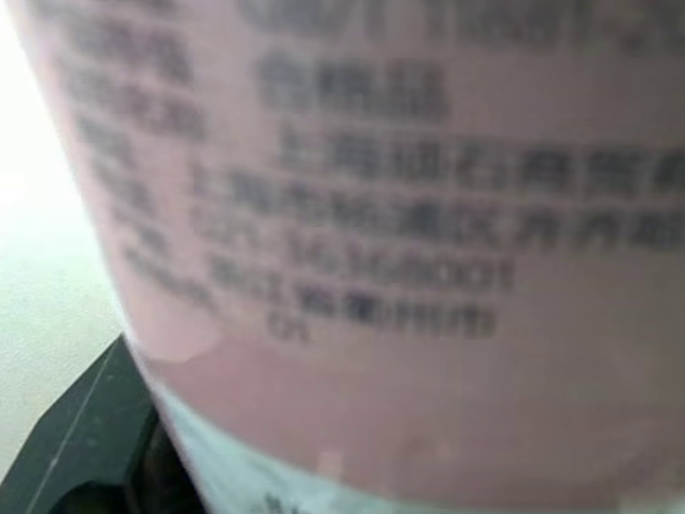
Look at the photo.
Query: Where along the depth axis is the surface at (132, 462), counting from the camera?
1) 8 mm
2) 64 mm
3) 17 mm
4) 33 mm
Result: 2)
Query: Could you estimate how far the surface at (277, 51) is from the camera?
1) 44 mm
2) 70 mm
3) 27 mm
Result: 1)
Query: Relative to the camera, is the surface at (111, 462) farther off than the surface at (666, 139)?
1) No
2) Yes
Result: 2)
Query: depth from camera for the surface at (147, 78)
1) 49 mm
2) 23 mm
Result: 1)
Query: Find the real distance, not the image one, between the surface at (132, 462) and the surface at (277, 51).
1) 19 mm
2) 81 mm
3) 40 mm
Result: 3)
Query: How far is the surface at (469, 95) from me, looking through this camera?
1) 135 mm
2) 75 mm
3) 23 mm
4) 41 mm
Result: 4)
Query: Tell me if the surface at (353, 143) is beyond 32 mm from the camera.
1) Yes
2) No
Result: 1)
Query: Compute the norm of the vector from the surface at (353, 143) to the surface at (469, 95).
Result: 8 mm
